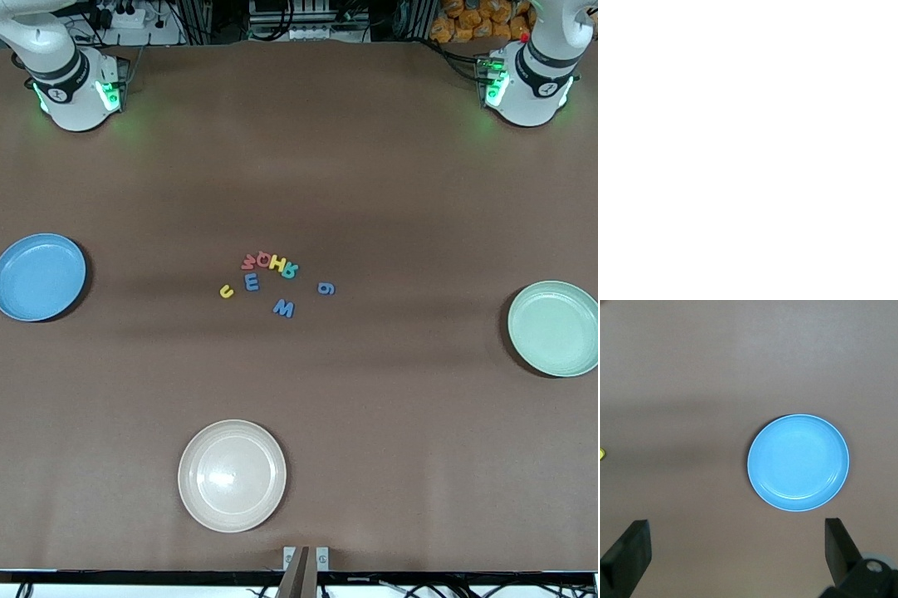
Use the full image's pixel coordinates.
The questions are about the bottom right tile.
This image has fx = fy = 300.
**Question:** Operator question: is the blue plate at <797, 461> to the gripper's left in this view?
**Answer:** No

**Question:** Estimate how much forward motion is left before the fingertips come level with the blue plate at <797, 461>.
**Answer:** 16.5 inches

